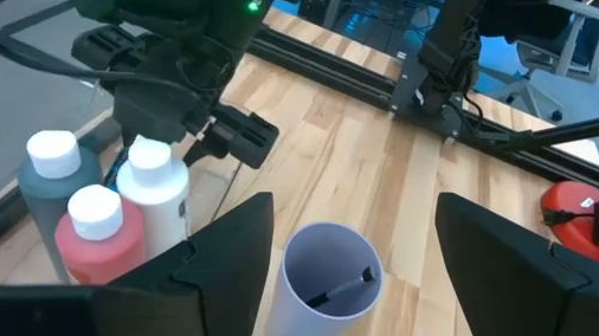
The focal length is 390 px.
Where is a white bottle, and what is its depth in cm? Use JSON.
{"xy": [153, 175], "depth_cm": 26.7}
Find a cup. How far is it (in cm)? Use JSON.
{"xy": [329, 253], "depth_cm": 31.9}
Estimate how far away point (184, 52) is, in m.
0.286
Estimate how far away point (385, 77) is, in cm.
70.0
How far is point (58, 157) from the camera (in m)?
0.246
